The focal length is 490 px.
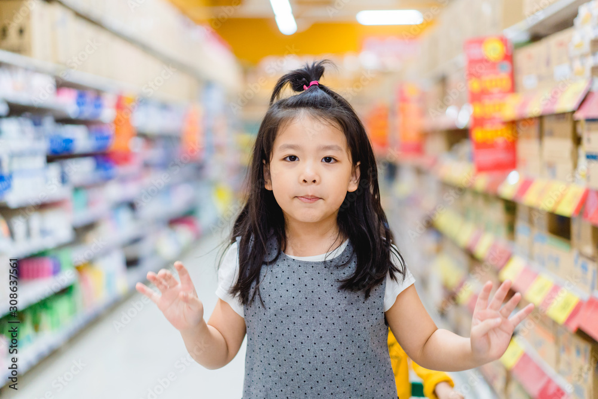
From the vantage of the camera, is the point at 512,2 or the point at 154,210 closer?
the point at 512,2

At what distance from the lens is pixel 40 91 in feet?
10.4

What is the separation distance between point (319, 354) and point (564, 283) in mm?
1332

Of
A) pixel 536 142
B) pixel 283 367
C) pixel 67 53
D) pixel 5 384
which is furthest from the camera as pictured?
pixel 67 53

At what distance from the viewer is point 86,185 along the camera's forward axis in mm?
4211

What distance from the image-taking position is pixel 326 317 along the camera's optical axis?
1.21 metres

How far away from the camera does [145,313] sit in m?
4.44

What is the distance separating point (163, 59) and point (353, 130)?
5.84 m

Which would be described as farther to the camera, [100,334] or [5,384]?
[100,334]

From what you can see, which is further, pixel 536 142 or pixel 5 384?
pixel 5 384

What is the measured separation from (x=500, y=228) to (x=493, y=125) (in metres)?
0.63

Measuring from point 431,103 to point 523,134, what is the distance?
7.62ft

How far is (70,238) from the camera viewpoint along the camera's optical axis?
12.2ft

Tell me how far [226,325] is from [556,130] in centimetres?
171

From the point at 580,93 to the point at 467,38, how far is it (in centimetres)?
190

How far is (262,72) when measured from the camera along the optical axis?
12.3 meters

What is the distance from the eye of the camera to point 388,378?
1.26 m

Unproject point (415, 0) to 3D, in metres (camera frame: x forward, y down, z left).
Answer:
(9.62, -3.91, -2.29)

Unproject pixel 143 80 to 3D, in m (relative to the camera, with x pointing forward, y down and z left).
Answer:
(5.36, -1.30, 1.71)

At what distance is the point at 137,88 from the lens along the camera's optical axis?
5.10m

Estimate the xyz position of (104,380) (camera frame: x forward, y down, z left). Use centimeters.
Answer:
(317, 117, 126)

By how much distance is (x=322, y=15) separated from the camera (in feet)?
36.7

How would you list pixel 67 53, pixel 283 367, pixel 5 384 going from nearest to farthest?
pixel 283 367 < pixel 5 384 < pixel 67 53
